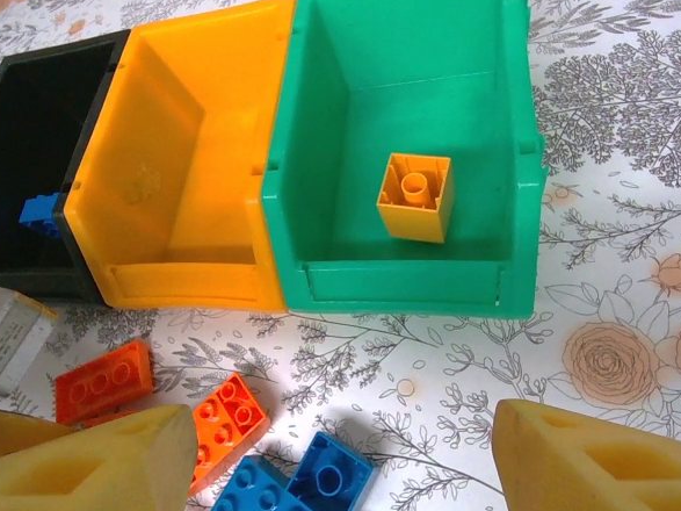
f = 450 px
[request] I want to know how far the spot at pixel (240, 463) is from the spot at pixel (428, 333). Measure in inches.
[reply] 4.6 inches
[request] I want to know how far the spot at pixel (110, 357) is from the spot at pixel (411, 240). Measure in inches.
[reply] 7.9 inches
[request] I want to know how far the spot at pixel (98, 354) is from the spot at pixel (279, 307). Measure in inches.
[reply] 5.9 inches
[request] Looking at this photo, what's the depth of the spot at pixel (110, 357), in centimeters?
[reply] 28.4 centimeters
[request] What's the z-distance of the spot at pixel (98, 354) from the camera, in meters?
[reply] 0.303 meters
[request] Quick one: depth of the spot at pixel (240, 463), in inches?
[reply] 9.0 inches
